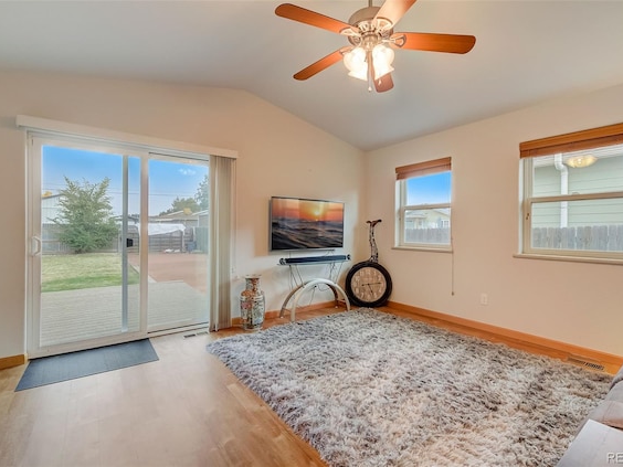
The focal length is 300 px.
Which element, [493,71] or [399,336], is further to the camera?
[399,336]

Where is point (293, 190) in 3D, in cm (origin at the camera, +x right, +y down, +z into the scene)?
(-24, -59, 413)

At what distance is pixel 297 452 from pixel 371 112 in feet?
11.3

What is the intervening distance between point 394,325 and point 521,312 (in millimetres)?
1326

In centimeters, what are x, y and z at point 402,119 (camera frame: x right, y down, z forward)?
(114, -141, 365)

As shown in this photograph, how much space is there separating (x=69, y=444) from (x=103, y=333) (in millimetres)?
1611

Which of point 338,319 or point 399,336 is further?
point 338,319

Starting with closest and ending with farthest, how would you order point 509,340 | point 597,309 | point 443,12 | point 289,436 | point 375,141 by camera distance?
point 289,436 < point 443,12 < point 597,309 < point 509,340 < point 375,141

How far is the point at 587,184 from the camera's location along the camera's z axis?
2.71 metres

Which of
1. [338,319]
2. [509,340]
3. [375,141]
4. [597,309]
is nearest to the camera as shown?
[597,309]

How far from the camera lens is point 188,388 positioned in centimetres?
221

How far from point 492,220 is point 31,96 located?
4.56 m

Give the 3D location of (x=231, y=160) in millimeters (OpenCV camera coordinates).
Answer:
(-934, -859, 3565)

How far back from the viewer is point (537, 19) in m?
2.02

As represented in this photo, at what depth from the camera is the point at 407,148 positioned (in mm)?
4214

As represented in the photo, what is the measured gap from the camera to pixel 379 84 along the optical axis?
2.10 meters

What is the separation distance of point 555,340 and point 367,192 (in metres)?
3.07

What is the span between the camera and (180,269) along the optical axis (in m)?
3.48

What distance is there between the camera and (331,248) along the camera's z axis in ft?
14.6

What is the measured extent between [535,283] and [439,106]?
83.5 inches

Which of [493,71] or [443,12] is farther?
[493,71]

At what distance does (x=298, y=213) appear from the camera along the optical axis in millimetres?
4067

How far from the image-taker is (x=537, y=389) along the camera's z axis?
2036 millimetres
